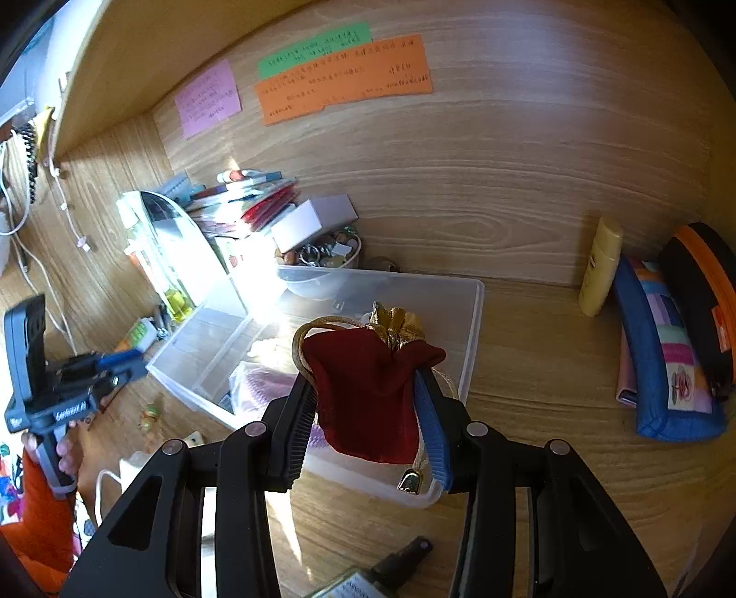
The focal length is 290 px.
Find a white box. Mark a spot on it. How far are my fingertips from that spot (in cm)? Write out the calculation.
Where the fingertips would meet: at (365, 385), depth ≈ 12.9 cm
White box: at (313, 221), depth ≈ 27.8 cm
Ahead = object depth - fingertip depth = 27.8 - 12.9 = 14.9 cm
Right of the fingertips ≈ -5.2 cm
Down from the fingertips ≈ -12.3 cm
Straight-line distance = √(ahead² + right² + down²) = √(14.9² + (-5.2)² + (-12.3)²) = 20.0 cm
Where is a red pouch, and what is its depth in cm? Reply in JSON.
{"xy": [368, 391], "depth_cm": 11.1}
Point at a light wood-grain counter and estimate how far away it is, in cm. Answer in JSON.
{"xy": [543, 350], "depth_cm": 22.3}
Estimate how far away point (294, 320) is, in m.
0.328
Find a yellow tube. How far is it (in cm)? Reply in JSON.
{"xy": [600, 267], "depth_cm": 19.4}
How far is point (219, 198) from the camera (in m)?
0.306
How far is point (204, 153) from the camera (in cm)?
35.3
